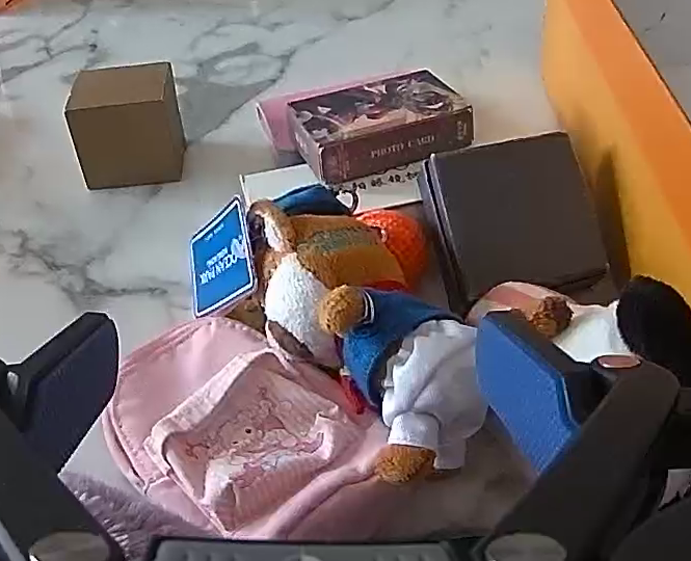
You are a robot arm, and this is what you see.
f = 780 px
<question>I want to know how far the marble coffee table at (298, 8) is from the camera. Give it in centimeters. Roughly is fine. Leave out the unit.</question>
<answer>55</answer>
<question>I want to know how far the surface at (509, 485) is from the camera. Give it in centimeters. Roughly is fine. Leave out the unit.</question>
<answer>29</answer>
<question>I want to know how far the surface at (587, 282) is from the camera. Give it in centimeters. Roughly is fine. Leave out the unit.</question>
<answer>33</answer>
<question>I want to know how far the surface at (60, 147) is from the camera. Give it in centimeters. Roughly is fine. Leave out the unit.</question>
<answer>45</answer>
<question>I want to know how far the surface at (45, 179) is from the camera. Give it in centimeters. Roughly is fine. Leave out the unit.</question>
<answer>43</answer>
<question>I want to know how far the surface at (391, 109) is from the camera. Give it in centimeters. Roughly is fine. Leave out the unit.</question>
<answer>38</answer>
